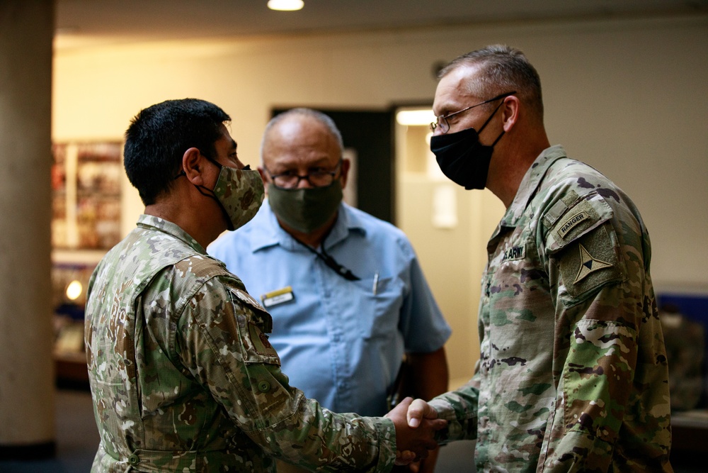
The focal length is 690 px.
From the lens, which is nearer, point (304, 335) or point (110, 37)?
point (304, 335)

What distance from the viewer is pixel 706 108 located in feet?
16.1

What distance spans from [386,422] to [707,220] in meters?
4.06

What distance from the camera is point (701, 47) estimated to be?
4934 mm

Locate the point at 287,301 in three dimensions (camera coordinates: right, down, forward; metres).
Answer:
(-0.22, 0.22, 2.29)

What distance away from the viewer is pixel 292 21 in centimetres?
549

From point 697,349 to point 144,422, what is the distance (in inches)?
170

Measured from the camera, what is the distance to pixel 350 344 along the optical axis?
226 cm

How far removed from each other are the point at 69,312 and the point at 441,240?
12.6ft

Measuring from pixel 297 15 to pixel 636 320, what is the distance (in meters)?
4.42

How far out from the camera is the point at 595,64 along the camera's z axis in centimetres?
521

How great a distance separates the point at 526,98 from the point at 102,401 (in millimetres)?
1260

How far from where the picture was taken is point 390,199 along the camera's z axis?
5918 mm

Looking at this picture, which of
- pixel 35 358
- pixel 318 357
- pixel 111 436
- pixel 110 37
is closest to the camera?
pixel 111 436

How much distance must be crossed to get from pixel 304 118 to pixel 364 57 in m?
3.70

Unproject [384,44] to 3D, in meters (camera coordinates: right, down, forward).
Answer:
(0.26, -1.61, 5.82)

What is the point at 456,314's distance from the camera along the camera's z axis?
6570 mm

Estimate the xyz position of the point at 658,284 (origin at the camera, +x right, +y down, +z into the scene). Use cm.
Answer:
(220, 35, 502)

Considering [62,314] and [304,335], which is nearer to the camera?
[304,335]

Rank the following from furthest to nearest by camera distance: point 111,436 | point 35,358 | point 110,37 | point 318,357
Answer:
point 110,37 → point 35,358 → point 318,357 → point 111,436

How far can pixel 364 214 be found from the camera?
2.66 meters

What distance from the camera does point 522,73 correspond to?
180 centimetres

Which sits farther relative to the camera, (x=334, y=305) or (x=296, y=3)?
(x=296, y=3)
